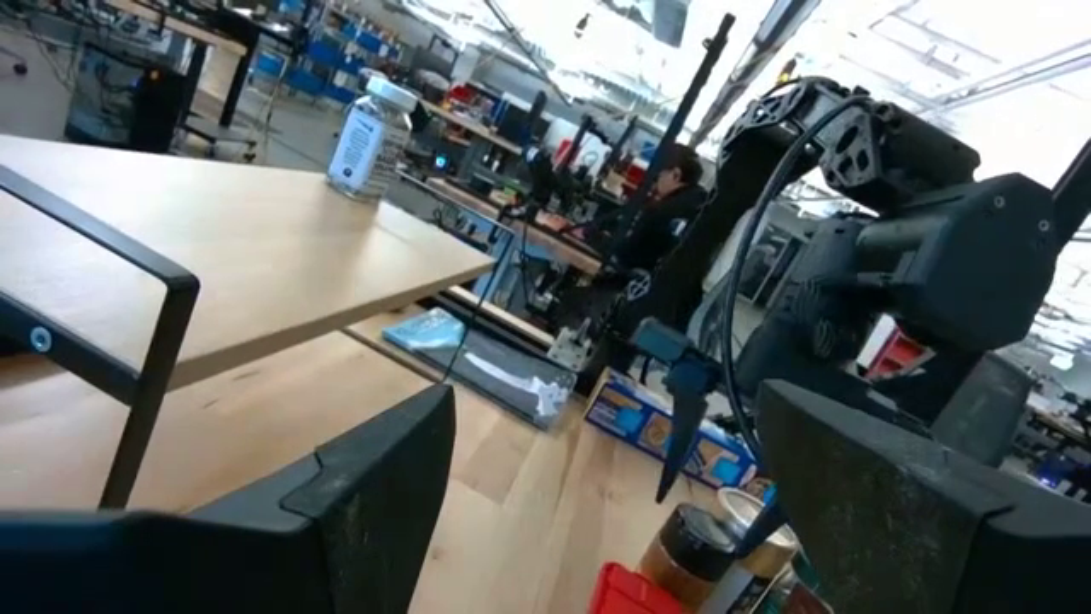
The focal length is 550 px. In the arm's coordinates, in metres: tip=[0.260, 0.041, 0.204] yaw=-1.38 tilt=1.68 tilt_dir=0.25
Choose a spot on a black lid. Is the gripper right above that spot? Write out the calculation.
Black lid: at (694, 538)
Going straight down, the gripper lands: below the picture
Offset right in the picture ≈ 0.134 m
Offset up in the picture ≈ 0.182 m
Picture right, in the arm's axes = (cos(yaw), sin(yaw)) = (cos(-1.38), sin(-1.38)) = (0.190, -0.982)
Picture up, in the arm's axes = (-sin(yaw), cos(yaw)) = (0.982, 0.190)
Move = offset right × picture right + offset up × picture up = 0.134 × (0.190, -0.982) + 0.182 × (0.982, 0.190) = (0.204, -0.097) m
New position = tip + move = (0.260, 0.041) + (0.204, -0.097) = (0.464, -0.056) m
Length of the move = √(0.204² + (-0.097)²) = 0.226 m
Lined up (within 0.02 m)? 0.226 ≥ 0.02, so no
